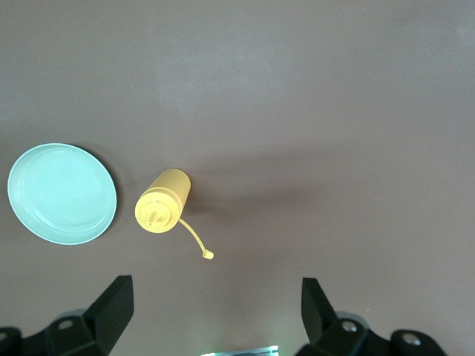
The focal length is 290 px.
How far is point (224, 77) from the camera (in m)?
0.517
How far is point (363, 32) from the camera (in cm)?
50.6
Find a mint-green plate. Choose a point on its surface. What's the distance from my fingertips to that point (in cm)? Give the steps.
Where the fingertips would meet: pixel (220, 283), depth ≈ 16.4 cm
Mint-green plate: pixel (61, 190), depth ≈ 55.1 cm
Forward = object depth − fingertip depth = 55.1 − 16.4 = 38.7 cm
Right of the fingertips ≈ -33.2 cm
Down from the fingertips ≈ -3.7 cm
Straight-line distance = √(forward² + right² + down²) = √(38.7² + (-33.2)² + (-3.7)²) = 51.1 cm
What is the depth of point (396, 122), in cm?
54.8
